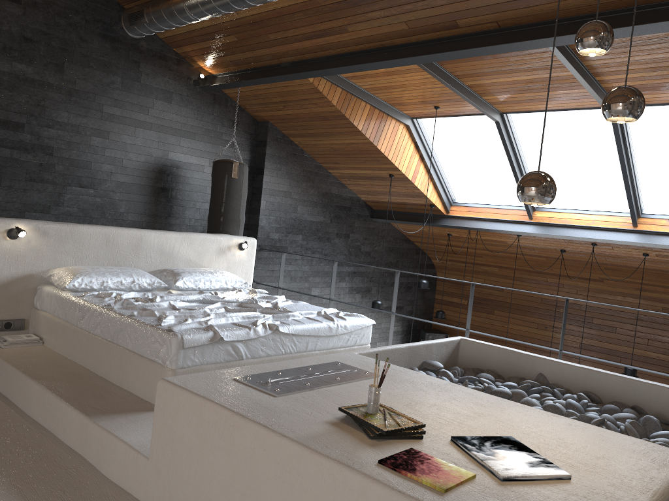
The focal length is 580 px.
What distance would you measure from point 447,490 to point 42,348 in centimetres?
350

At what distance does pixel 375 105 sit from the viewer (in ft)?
23.6

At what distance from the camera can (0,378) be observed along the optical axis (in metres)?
3.83

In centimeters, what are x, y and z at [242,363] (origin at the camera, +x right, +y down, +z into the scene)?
(-56, 70, 357)

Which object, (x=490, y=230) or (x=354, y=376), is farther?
(x=490, y=230)

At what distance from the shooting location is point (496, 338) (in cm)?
1044

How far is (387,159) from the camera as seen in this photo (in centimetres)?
759

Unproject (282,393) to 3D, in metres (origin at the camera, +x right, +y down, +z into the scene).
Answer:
(-0.22, 0.62, 2.49)

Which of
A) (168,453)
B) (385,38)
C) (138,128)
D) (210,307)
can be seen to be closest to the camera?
(168,453)

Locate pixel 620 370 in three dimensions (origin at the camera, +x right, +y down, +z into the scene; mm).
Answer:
(4460, 1900, 9040)

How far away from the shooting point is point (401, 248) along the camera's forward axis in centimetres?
1034

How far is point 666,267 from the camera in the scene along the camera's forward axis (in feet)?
25.2

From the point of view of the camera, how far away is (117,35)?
6.29 metres

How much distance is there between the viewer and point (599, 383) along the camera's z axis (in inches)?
146

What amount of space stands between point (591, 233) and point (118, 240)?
5605mm

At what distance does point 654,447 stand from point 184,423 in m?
1.90

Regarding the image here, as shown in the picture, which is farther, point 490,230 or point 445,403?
point 490,230

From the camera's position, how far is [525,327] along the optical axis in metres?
10.1

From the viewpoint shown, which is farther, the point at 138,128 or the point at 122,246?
the point at 138,128

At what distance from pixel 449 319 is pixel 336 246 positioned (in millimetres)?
3285

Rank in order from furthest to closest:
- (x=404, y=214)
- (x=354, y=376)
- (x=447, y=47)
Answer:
(x=404, y=214) > (x=447, y=47) > (x=354, y=376)

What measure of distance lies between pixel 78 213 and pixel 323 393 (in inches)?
181

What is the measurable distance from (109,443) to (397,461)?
1.61 meters
